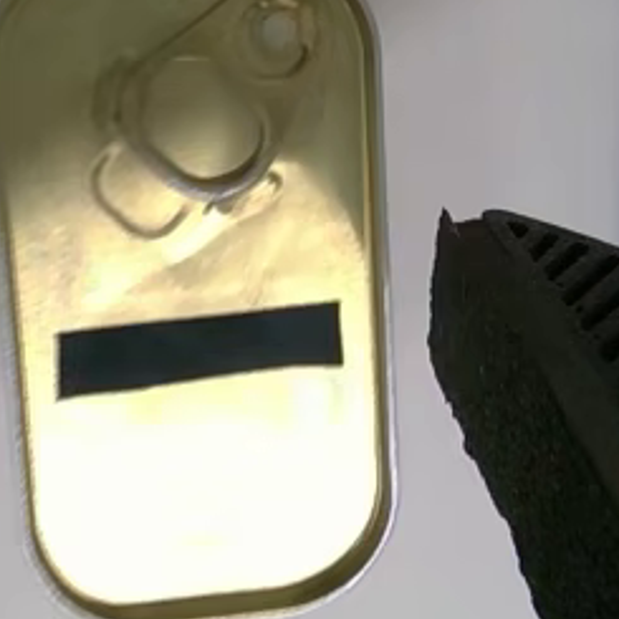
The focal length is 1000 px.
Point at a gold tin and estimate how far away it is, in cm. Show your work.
Position in the image: (180, 87)
Edges: (11, 288), (382, 274)
Size in the image = √((382 − 11)² + (288 − 274)²) = 371 px
Real size ≈ 5.4 cm
Distance = focal length × real size ÷ size in the image = 1000 × 5.4 ÷ 371 = 14.6 cm
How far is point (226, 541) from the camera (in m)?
0.14
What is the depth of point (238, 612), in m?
0.15
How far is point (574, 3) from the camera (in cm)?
19.5
